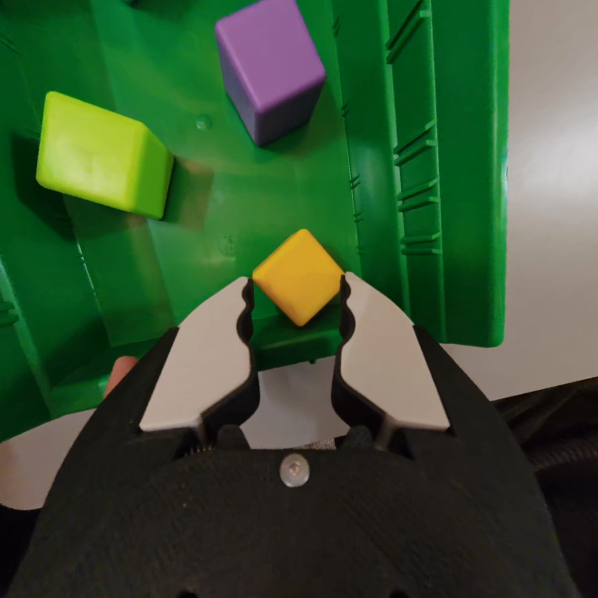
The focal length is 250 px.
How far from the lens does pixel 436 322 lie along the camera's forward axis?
126 mm

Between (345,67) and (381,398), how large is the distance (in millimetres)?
193

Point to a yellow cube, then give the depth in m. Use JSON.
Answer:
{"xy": [297, 281], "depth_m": 0.139}

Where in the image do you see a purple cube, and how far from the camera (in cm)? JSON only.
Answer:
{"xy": [272, 71], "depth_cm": 12.1}

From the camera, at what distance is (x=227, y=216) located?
16.8 centimetres

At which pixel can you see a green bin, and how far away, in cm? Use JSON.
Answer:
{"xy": [469, 162], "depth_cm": 9.5}

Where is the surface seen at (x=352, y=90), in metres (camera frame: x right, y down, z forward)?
(0.033, -0.129, 0.155)

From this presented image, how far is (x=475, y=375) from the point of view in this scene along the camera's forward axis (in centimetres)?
22.6

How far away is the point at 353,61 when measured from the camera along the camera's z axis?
0.483 feet

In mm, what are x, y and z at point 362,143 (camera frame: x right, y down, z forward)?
(39, -96, 156)

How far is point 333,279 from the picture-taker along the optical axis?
14.2 centimetres

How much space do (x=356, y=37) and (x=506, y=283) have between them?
0.21m

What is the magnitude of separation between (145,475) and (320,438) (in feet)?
0.61

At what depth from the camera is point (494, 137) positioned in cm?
8.6

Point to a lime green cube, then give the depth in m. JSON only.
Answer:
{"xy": [97, 152], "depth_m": 0.115}

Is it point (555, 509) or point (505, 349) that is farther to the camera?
point (555, 509)

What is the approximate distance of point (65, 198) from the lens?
0.498 feet

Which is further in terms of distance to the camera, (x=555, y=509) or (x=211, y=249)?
(x=555, y=509)

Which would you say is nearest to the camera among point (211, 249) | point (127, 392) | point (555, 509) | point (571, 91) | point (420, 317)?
point (127, 392)

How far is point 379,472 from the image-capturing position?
50 millimetres

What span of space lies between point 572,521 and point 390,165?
0.39m
